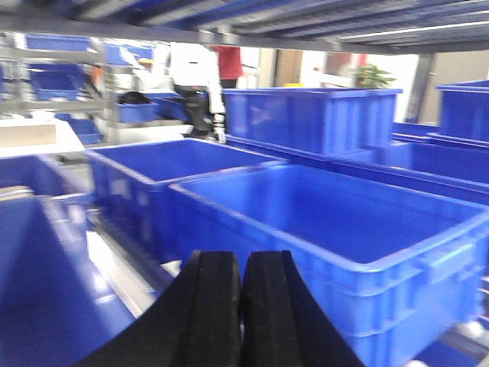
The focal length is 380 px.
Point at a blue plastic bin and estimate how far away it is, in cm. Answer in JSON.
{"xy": [319, 120], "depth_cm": 91.3}
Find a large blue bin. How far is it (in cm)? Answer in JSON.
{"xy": [38, 172], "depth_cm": 91.7}
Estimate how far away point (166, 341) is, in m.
0.08
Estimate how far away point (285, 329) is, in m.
0.08
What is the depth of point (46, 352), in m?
0.49
